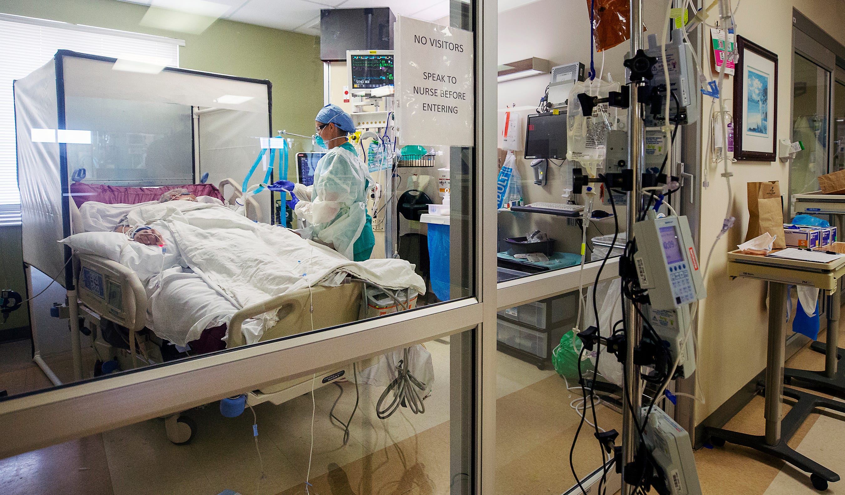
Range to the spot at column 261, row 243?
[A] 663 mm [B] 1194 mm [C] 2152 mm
B
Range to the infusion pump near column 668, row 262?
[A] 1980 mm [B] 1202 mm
B
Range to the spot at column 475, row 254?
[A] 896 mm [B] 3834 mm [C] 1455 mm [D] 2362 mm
C
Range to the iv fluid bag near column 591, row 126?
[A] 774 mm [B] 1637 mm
B
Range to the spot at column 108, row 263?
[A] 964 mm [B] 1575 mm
A
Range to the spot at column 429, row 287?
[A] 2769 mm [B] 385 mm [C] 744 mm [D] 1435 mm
D
